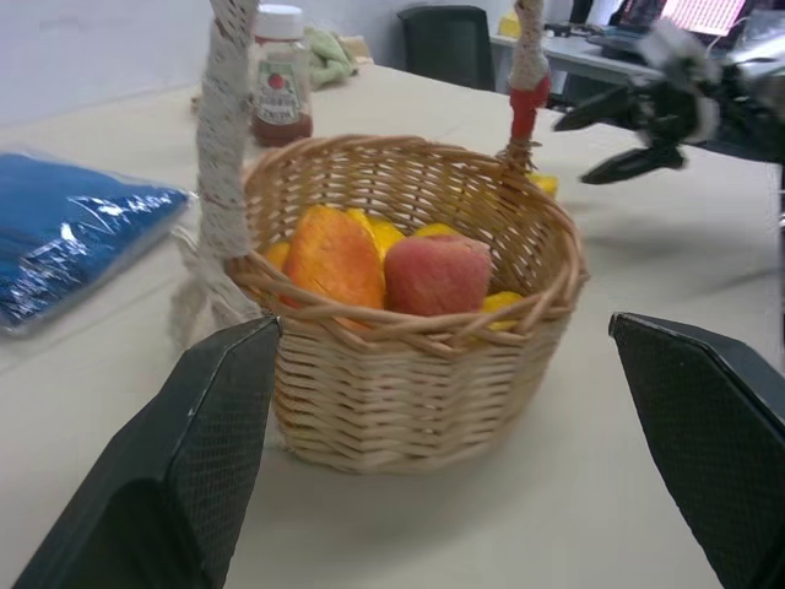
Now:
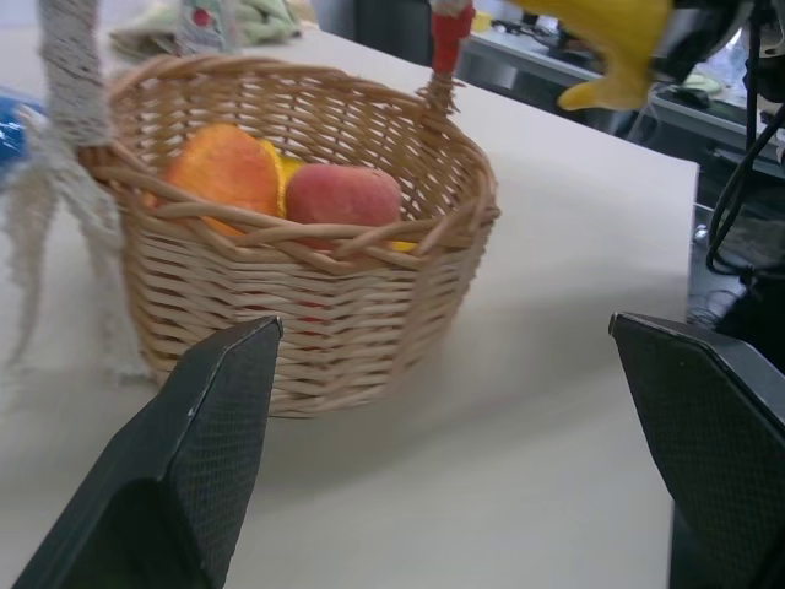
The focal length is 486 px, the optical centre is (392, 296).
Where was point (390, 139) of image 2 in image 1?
[469, 194]
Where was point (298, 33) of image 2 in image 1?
[355, 71]
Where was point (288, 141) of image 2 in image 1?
[371, 201]
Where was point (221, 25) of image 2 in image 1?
[293, 85]
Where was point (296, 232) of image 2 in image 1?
[417, 326]
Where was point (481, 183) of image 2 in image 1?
[568, 245]
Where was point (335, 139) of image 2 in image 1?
[415, 196]
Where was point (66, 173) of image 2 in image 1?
[219, 286]
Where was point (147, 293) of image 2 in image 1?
[283, 377]
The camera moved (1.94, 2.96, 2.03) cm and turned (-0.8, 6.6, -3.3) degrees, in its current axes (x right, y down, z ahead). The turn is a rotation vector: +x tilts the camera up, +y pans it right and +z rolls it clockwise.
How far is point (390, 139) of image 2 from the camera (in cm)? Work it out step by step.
In image 1: (469, 194)
Lens distortion: small
With the camera's turn undone = (469, 194) rotated by (0.8, -6.6, 3.3) degrees = (418, 191)
Shift in y = 191 - 139 = 52 px
Pixels from centre = 191 - 296 = -105 px
Depth = (focal length * move down - pixels from centre * move ahead) / shift = (486 * 2.96 - (-105) * 2.03) / 52 = (1438.56 - (-213.15)) / 52 = 1651.71 / 52 = 31.8 cm
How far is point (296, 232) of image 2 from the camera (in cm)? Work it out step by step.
In image 1: (417, 326)
Lens distortion: small
With the camera's turn undone = (417, 326) rotated by (0.8, -6.6, 3.3) degrees = (359, 319)
Shift in y = 319 - 232 = 87 px
Pixels from centre = 319 - 296 = 23 px
Depth = (focal length * move down - pixels from centre * move ahead) / shift = (486 * 2.96 - 23 * 2.03) / 87 = (1438.56 - 46.69) / 87 = 1391.87 / 87 = 16.0 cm
